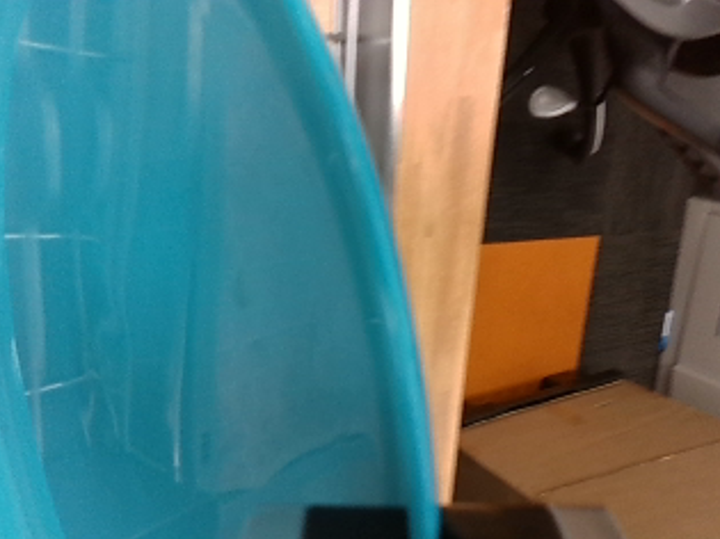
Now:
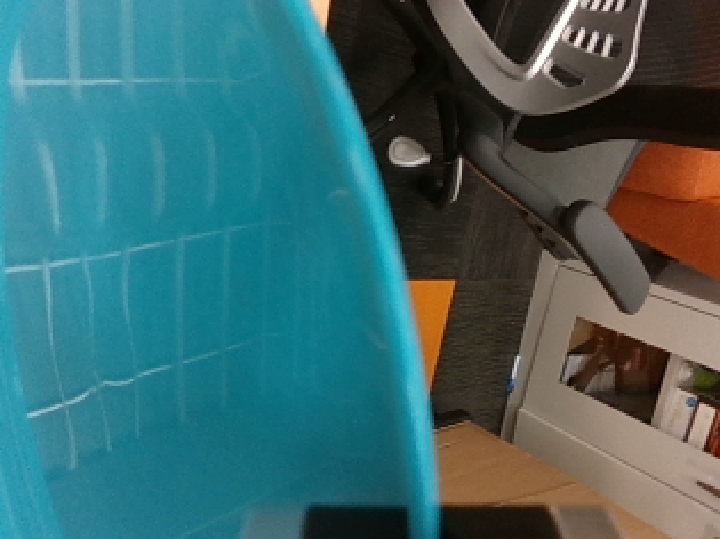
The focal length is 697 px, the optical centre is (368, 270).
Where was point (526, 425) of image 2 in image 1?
[682, 383]
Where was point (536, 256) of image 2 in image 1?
[681, 206]
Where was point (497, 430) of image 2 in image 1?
[651, 389]
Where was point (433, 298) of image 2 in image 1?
[574, 256]
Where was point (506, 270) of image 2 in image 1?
[651, 223]
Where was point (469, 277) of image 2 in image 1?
[613, 232]
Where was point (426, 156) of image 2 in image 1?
[571, 103]
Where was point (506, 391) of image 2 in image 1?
[657, 350]
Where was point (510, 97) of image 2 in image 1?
[668, 23]
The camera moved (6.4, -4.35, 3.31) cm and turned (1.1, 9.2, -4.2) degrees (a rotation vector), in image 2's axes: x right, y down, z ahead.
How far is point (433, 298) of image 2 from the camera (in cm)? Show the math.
Same point in image 1: (574, 256)
Lens distortion: small
Corrected for the turn = (574, 256) rotated by (-1.1, -9.2, 4.2) degrees = (457, 280)
Parallax in x = 457 − 433 = 24 px
Pixels from centre = 457 − 368 = 89 px
Depth = (focal length × move right − pixels from centre × move ahead) / parallax = (697 × 6.4 − 89 × 3.31) / 24 = (4460.8 − 294.59) / 24 = 4166.21 / 24 = 173.6 cm
